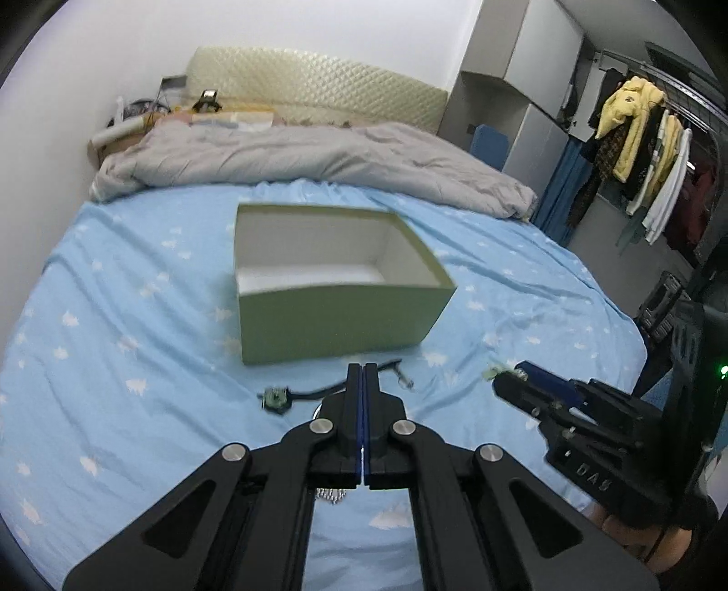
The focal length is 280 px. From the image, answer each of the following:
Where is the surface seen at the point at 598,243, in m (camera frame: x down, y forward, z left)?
(-0.468, 1.673, -1.983)

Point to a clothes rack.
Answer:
[646,150]

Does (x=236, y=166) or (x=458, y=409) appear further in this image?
(x=236, y=166)

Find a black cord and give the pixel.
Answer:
(276, 398)

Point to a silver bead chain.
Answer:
[332,493]

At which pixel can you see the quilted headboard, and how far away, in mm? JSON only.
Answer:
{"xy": [319, 91], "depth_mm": 1344}

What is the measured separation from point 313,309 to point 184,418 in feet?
0.560

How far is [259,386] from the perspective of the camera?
0.882 feet

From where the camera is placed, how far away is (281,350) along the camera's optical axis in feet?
0.928

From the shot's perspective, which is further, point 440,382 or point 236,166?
point 236,166

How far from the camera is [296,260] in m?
0.420

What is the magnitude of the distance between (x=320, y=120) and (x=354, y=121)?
22.0 centimetres

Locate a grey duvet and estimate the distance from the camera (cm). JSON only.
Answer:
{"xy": [310, 155], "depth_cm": 67.4}

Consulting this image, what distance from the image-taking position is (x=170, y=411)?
0.698 ft

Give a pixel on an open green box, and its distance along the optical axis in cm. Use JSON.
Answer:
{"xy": [337, 291], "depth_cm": 25.6}

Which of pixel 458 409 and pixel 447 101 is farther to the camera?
pixel 447 101

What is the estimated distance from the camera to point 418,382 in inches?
12.92

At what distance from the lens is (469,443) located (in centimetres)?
26.8

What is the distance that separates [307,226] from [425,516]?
0.380m

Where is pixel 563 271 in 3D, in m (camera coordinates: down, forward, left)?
(-0.098, 0.783, -0.707)

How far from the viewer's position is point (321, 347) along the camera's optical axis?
0.994ft

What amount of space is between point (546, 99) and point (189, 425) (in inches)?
97.27

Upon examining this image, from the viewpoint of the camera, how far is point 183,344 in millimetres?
273
